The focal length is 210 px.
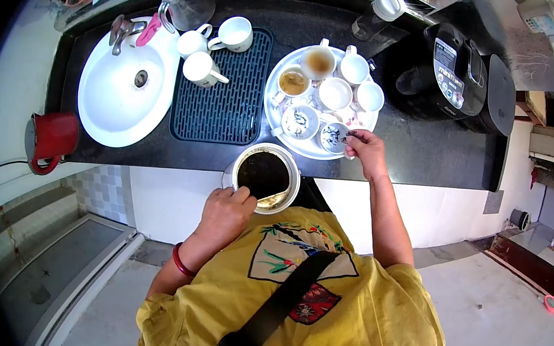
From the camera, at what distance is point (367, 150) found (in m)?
0.40

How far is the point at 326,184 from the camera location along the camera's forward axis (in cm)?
125.6

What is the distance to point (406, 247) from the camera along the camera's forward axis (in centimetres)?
34.7

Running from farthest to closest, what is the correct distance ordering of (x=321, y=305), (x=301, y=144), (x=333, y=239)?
1. (x=301, y=144)
2. (x=333, y=239)
3. (x=321, y=305)

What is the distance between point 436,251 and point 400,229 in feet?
4.78

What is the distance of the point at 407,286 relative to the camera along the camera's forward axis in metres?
0.21

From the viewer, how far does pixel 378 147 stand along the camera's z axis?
400 millimetres

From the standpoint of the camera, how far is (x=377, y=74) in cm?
51.5

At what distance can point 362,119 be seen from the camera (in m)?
0.52

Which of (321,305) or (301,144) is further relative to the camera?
(301,144)

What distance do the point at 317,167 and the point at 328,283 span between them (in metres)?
0.39

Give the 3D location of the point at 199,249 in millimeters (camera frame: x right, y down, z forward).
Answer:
(-130, 123, 315)

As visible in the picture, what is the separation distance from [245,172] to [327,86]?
0.905 feet

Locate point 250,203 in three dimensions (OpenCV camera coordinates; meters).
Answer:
(-0.044, 0.051, 0.347)

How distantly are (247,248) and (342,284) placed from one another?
0.460ft

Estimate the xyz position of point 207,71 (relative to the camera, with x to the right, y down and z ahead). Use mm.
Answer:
(-160, -227, 415)

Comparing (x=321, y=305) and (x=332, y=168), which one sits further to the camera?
(x=332, y=168)

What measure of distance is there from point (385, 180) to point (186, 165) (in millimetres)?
502

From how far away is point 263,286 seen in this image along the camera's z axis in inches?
8.64

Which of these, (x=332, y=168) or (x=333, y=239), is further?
(x=332, y=168)

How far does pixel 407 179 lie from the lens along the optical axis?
58.8cm

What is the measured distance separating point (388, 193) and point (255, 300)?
1.054 feet

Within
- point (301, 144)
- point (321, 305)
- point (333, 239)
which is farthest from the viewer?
point (301, 144)
